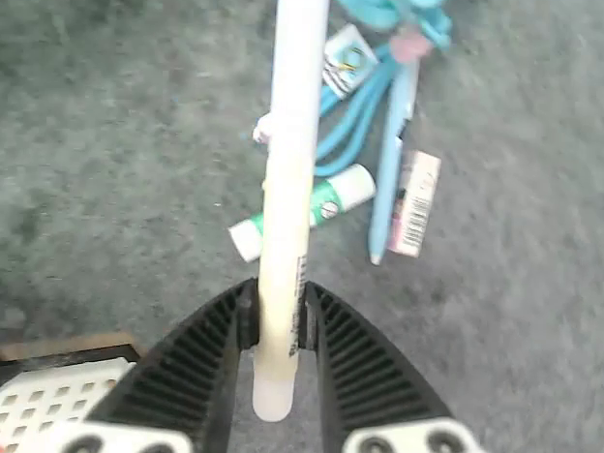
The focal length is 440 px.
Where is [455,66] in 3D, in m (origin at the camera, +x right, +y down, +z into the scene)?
(0.094, -0.098, 0.266)

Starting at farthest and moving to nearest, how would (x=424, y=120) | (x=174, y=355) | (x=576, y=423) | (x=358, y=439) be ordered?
(x=576, y=423) → (x=424, y=120) → (x=174, y=355) → (x=358, y=439)

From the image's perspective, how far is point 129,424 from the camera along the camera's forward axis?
0.079 metres

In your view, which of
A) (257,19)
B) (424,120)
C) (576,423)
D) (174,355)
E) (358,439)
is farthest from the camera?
(576,423)

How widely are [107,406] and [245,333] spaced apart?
1.58 inches

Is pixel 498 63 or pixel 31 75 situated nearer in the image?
pixel 31 75

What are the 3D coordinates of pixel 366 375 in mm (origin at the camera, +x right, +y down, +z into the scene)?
(14, 32, 93)

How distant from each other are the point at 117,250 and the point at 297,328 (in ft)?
0.430

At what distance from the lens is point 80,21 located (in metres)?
0.210

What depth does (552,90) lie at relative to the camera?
11.29 inches

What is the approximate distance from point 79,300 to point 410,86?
0.700 feet

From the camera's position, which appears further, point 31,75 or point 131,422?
point 31,75

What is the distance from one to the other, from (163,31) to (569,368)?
0.333m

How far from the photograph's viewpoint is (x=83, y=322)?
0.220 meters

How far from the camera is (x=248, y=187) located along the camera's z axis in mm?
236

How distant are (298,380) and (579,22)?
0.296 metres

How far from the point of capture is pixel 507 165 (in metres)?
0.281

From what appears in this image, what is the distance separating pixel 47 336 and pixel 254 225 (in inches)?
4.47

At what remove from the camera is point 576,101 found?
0.957ft

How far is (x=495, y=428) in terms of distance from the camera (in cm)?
28.8

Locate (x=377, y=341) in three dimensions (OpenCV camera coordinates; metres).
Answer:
(0.018, 0.027, 0.102)

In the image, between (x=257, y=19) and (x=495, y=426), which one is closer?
(x=257, y=19)

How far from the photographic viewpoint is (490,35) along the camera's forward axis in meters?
0.272
